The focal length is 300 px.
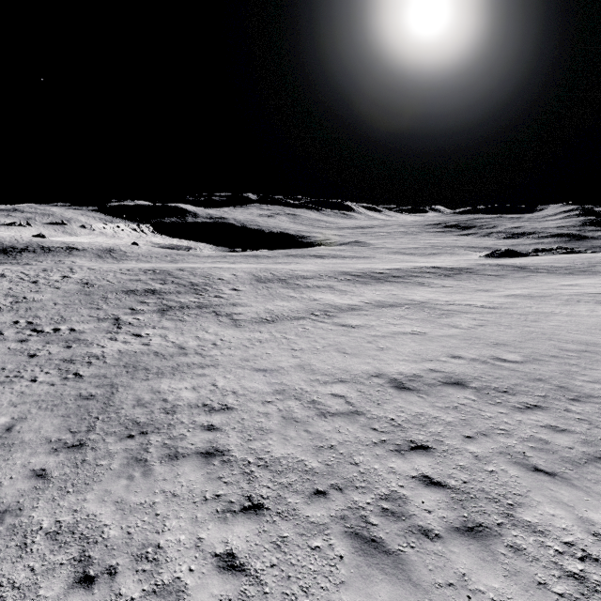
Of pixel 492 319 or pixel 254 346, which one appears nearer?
pixel 254 346

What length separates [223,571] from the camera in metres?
4.82

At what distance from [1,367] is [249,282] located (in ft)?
73.2

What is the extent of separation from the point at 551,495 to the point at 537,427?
2.43 m

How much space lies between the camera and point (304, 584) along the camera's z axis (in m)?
4.55

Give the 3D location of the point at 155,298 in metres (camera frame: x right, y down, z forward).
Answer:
(-13.23, -0.21, 27.41)

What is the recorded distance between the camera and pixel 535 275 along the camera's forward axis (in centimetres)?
3647

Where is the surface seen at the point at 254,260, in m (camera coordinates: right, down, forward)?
(-10.99, -9.44, 71.06)

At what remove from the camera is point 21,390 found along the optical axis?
12.2m

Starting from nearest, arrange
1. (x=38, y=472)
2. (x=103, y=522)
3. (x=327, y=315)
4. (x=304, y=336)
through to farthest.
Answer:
(x=103, y=522), (x=38, y=472), (x=304, y=336), (x=327, y=315)

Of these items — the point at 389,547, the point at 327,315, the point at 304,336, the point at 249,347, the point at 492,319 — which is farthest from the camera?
the point at 327,315

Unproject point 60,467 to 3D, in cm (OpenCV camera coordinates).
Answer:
(-608, 423, 762)

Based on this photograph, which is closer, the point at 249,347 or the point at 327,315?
the point at 249,347

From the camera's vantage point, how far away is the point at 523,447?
711 centimetres

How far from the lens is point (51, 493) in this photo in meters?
6.77

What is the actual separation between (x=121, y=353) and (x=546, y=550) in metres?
17.2

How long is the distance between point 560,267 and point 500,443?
4547cm

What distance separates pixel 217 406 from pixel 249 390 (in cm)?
135

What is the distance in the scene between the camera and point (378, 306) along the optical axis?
2419 cm

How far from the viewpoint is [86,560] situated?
5.18 m

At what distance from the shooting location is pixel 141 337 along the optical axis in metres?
18.0

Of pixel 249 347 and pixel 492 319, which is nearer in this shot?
pixel 249 347

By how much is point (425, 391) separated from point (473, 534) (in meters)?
5.14
